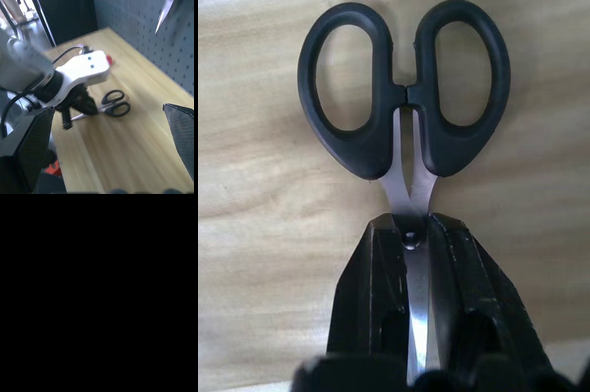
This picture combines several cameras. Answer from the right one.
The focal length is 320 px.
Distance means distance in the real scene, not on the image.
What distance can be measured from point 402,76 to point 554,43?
0.161 ft

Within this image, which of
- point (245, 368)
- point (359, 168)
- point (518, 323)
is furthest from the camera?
point (245, 368)

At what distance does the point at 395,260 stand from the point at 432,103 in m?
0.047

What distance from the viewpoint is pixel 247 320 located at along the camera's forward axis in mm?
116

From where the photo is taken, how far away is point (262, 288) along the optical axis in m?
0.115

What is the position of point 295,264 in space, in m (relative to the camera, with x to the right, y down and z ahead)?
(-0.035, 0.024, 0.114)

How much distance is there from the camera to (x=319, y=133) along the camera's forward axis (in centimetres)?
9.8

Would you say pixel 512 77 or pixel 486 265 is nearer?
pixel 486 265

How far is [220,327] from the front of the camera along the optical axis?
0.117 meters

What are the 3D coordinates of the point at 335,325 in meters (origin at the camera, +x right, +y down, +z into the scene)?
(-0.011, 0.025, 0.062)

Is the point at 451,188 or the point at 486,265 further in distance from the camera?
the point at 451,188

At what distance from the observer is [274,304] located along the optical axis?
11.5 cm

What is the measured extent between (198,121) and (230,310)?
70 millimetres

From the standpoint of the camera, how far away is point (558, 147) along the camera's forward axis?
0.105 meters

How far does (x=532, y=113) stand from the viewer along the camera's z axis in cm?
10.4

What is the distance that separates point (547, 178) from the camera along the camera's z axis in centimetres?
10.6

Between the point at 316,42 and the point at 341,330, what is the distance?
0.084m

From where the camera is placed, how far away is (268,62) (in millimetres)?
108

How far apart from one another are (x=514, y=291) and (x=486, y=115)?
0.176ft

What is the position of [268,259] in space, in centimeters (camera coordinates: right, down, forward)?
(-4.5, 2.3, 11.4)

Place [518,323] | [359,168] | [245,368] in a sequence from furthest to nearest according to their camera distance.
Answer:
[245,368] → [359,168] → [518,323]

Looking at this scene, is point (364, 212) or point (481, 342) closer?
point (481, 342)

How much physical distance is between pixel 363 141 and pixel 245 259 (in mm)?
63
